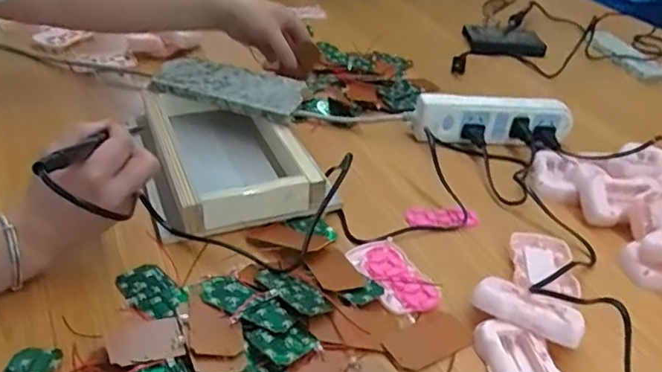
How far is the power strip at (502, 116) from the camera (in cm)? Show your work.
Edges: (412, 117), (573, 124)
True size ≈ 19.7 cm
Size in pixels = √((573 − 412)² + (124 − 117)²) = 161 px
Focal length ≈ 580 px
Distance = focal length × true size / size in pixels = 580 × 19.7 / 161 = 71.0 cm
